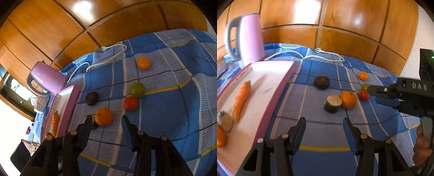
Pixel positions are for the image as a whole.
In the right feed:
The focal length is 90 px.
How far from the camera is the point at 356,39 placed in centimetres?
43.1

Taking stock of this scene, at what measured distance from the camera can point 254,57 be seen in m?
0.25

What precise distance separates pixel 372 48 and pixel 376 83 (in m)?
0.30

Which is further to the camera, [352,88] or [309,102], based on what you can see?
[352,88]

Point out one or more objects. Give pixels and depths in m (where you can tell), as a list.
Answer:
- white cord (322, 57)
- large orange (348, 99): 0.170 m
- pink-rimmed tray (278, 94): 0.155 m
- pink kettle (250, 38)
- tabletop (325, 160): 0.090 m

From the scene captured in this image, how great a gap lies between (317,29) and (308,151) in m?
0.51

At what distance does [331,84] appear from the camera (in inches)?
9.61

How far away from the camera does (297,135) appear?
0.07m

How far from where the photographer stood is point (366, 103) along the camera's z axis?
21.0 centimetres

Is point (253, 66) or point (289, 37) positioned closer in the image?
point (253, 66)

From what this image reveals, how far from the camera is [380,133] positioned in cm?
13.5

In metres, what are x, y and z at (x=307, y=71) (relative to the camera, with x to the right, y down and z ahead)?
(-0.056, -0.054, 0.273)

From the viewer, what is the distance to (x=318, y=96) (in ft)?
0.64

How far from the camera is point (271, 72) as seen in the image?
232mm

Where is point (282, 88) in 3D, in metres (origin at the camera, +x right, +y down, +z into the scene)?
(-0.093, 0.000, 0.171)

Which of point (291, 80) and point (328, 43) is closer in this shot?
point (291, 80)

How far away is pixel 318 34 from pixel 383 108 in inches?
17.85

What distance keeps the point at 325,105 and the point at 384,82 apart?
34.2cm
